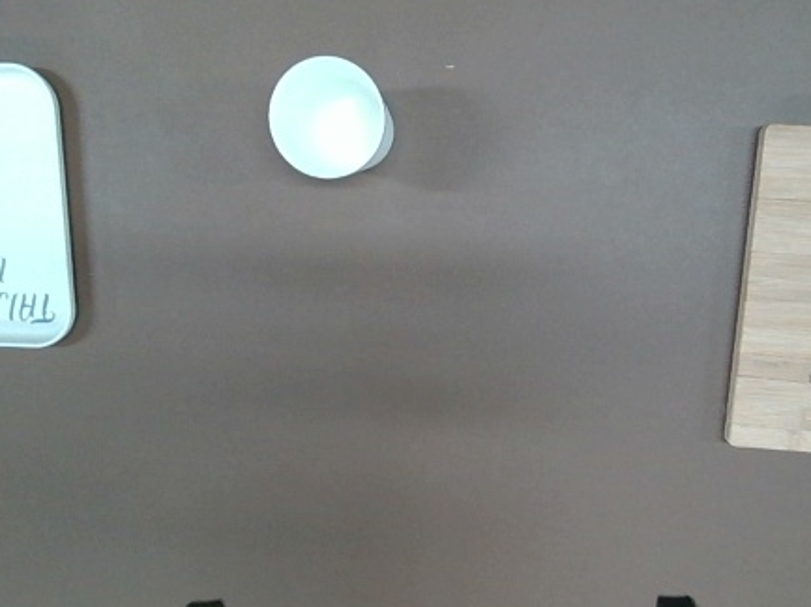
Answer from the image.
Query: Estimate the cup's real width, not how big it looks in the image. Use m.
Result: 0.073 meters
